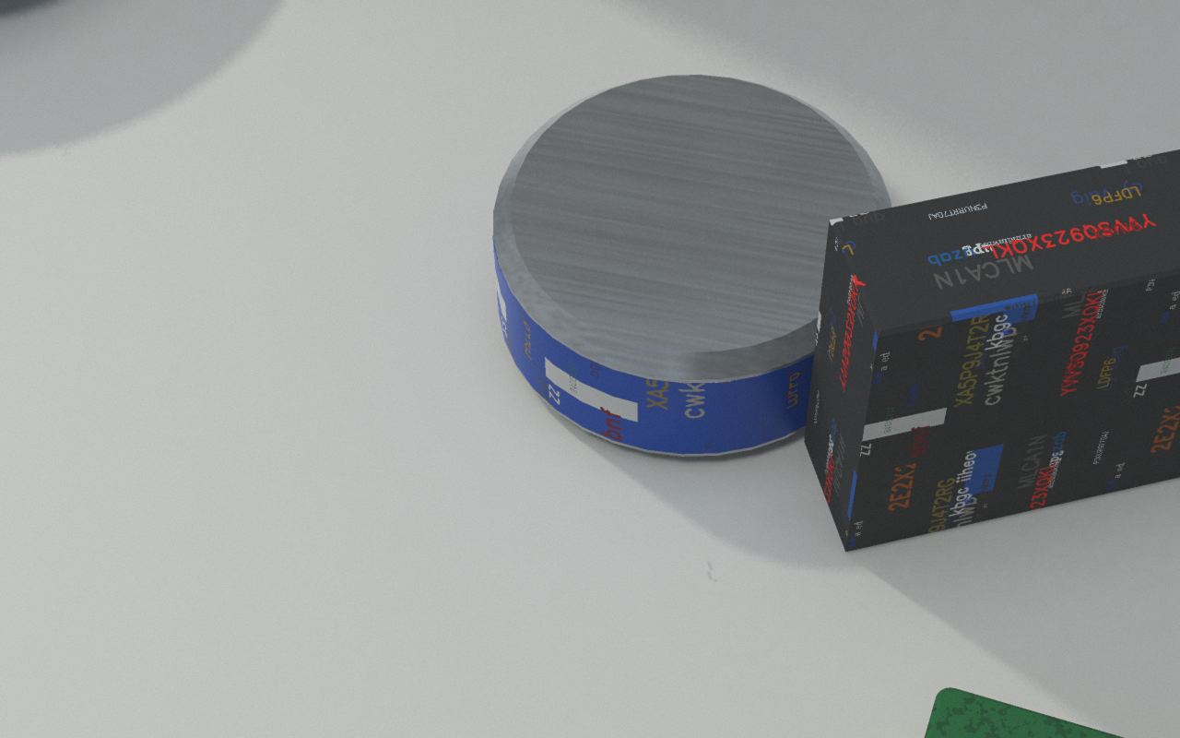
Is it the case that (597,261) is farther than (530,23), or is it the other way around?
(530,23)

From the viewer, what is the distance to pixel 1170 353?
417 mm

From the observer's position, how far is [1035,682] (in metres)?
0.429

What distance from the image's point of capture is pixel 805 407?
455 mm

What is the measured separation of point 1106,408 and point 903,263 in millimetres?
59

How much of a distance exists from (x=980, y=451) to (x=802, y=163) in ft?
0.252

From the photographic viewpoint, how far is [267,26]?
54.1 centimetres

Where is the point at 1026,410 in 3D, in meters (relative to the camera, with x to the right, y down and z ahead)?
(0.084, 0.008, 0.421)

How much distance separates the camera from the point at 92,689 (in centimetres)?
43.1

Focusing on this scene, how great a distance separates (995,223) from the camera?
0.403 meters

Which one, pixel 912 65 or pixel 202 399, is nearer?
pixel 202 399

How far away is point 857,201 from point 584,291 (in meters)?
0.062

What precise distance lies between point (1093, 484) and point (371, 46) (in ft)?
0.682

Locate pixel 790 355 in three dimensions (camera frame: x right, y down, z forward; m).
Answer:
(0.040, -0.003, 0.438)

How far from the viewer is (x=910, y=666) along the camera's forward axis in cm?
43.2

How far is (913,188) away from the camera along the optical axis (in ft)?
1.662

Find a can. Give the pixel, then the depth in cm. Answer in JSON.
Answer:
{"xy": [675, 259], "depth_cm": 44.9}

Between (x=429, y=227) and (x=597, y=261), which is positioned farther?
(x=429, y=227)
